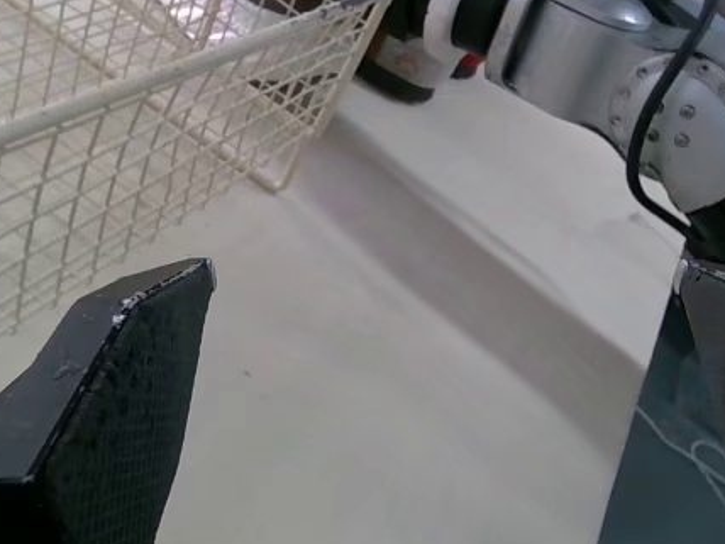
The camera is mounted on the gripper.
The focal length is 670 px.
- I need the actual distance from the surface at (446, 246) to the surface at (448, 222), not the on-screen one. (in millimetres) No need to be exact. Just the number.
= 19
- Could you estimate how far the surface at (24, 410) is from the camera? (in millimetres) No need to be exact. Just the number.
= 64
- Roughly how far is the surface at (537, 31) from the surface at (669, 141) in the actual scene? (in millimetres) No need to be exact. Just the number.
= 74
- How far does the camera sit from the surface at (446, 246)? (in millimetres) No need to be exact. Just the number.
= 323
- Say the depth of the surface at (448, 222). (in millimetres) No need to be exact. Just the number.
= 337
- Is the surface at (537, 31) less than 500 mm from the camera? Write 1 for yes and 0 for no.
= 1
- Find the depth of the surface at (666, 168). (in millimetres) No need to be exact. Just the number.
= 278
